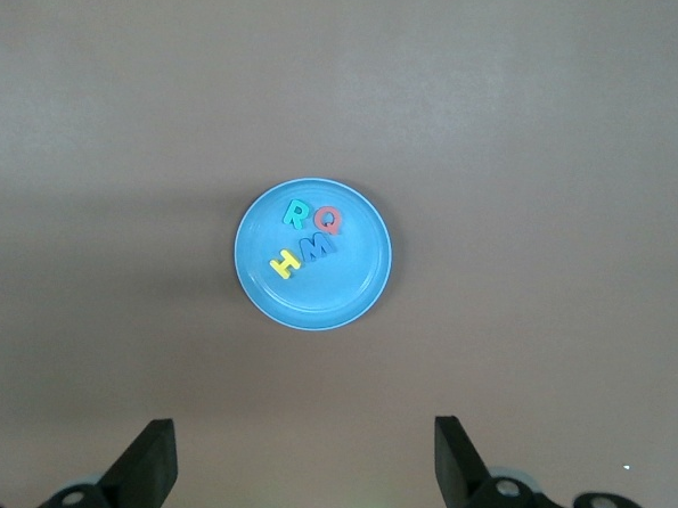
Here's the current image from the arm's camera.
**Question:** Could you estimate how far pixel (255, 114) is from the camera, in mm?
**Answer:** About 538 millimetres.

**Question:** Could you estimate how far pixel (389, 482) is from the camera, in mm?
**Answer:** About 658 millimetres.

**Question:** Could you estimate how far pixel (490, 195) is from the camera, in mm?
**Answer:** About 555 millimetres.

